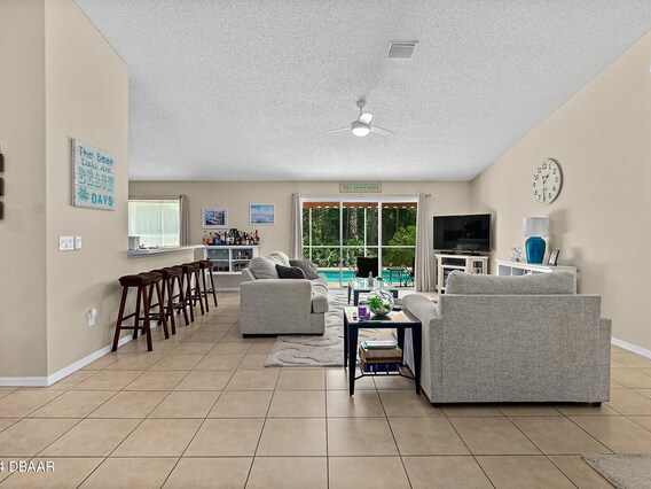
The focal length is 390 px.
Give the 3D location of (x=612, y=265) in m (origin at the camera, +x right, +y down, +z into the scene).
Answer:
(3.14, 0.23, 4.22)

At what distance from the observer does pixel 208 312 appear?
20.3 ft

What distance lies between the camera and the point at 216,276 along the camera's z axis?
28.8 feet

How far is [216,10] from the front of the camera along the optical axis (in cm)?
343

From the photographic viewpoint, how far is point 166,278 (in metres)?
4.59

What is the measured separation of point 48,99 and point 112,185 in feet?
3.72

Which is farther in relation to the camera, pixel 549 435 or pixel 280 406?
pixel 280 406

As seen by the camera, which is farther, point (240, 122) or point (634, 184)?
point (240, 122)

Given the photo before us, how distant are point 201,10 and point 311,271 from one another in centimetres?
437

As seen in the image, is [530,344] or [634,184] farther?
[634,184]

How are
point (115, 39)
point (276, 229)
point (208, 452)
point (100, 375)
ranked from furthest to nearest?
point (276, 229)
point (115, 39)
point (100, 375)
point (208, 452)

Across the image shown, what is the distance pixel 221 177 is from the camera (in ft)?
28.3

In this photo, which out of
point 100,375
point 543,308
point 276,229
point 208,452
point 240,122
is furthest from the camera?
point 276,229

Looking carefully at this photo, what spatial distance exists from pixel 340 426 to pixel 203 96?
176 inches

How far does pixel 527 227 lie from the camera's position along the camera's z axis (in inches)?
216

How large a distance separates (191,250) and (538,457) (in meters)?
5.79

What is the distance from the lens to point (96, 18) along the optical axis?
360 cm

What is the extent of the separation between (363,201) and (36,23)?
266 inches

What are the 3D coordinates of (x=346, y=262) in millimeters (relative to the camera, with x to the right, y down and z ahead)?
(500, 418, 9113)

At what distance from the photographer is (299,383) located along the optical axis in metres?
3.13

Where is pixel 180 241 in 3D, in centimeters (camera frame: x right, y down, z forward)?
(-330, -6, 885)

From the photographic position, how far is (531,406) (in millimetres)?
2688

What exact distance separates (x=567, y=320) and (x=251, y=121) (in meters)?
4.93
